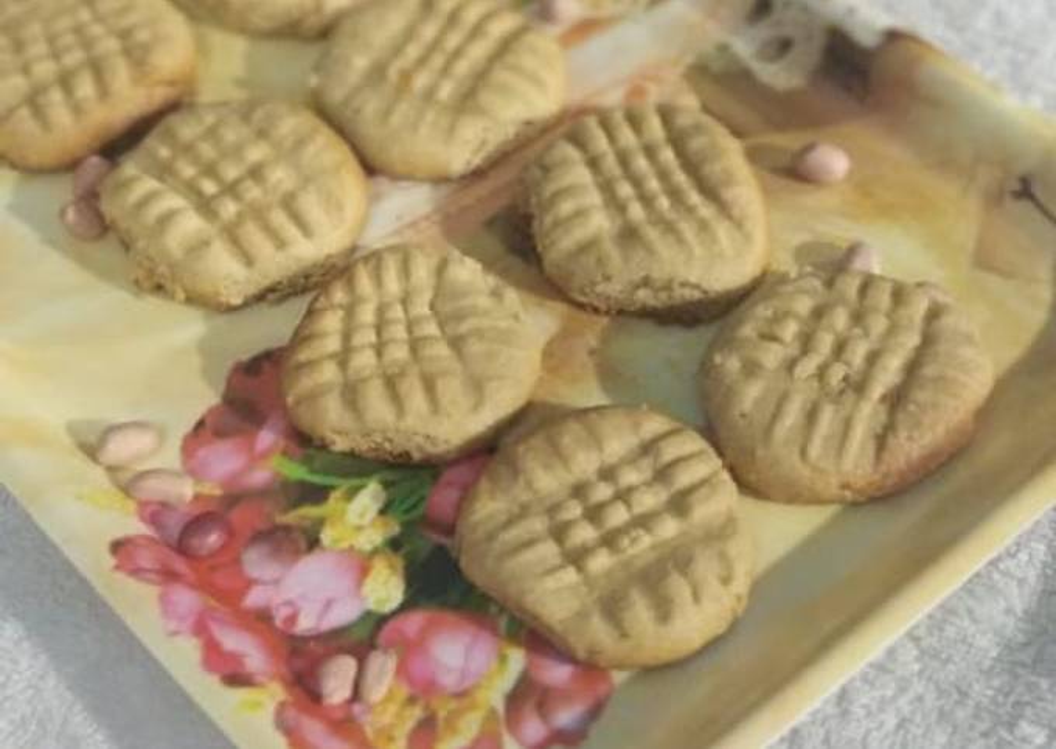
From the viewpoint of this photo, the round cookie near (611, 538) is 48 centimetres away.
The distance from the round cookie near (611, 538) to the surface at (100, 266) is 13 centimetres.
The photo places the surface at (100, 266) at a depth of 55 centimetres.
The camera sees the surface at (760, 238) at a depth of 52 centimetres.
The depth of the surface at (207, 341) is 53 centimetres.
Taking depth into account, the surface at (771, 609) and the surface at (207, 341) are 13 centimetres apart.
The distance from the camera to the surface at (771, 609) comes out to 48 centimetres.
